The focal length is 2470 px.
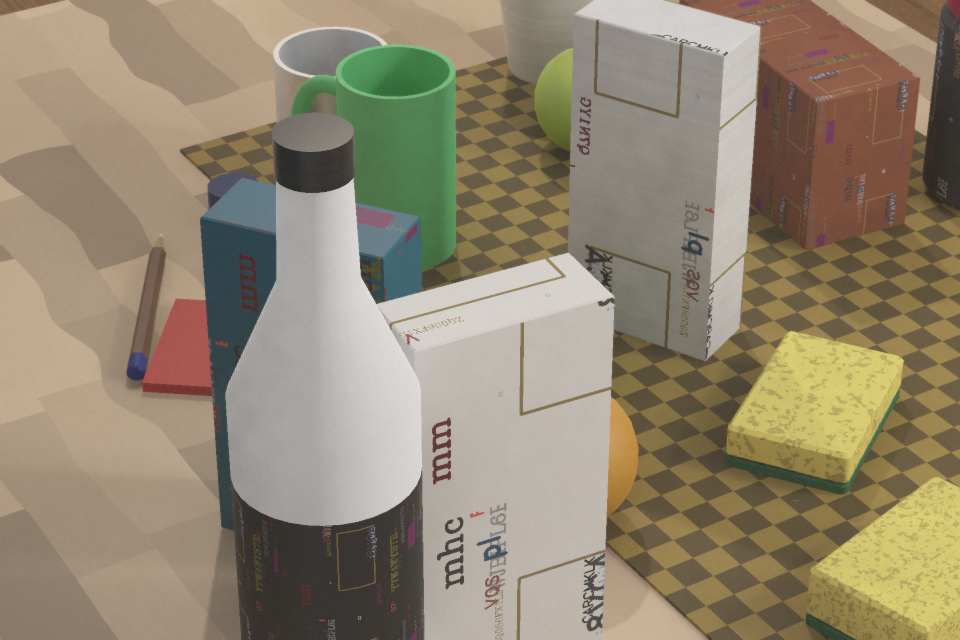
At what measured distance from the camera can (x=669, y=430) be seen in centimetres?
125.6

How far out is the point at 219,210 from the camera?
43.34 inches

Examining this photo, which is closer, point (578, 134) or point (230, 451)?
point (230, 451)

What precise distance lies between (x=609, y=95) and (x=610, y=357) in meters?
0.261

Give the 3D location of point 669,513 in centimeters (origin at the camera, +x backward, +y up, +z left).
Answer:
(-119.8, -9.4, -9.2)

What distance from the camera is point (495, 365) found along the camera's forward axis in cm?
100.9

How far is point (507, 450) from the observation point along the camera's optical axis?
1.035 metres

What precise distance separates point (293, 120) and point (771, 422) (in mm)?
400

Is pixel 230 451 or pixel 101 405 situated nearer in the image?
pixel 230 451

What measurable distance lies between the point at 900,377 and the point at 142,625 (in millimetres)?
413

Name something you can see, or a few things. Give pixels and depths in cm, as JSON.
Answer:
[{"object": "box", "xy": [664, 166], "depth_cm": 126.3}, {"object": "sponge", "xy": [814, 412], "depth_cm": 122.7}]

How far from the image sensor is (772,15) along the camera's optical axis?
56.87 inches

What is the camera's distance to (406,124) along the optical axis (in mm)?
1334

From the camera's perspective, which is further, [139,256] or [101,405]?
[139,256]

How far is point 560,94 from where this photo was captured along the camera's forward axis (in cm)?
146.4

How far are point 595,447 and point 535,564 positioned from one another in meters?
0.061

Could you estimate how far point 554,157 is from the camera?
149.7 centimetres

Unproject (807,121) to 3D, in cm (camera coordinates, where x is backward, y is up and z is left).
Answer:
(-136.7, 11.0, -18.2)
